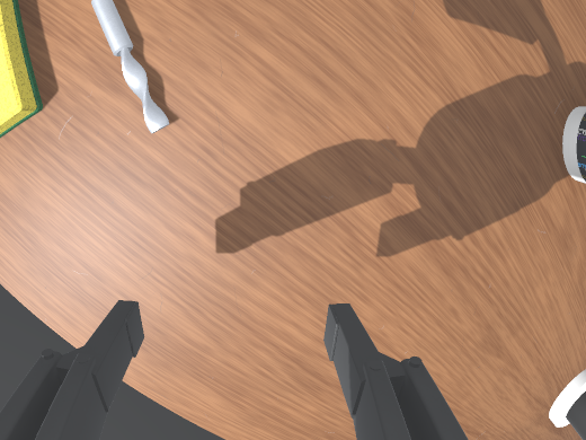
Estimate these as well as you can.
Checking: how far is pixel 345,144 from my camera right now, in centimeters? ~18.0 cm
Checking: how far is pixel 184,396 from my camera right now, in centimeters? ~22.2 cm
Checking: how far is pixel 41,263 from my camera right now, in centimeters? ~18.2 cm
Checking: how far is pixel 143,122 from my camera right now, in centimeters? ~16.6 cm
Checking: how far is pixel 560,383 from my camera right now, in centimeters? ~27.7 cm
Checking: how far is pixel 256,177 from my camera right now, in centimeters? ~18.1 cm
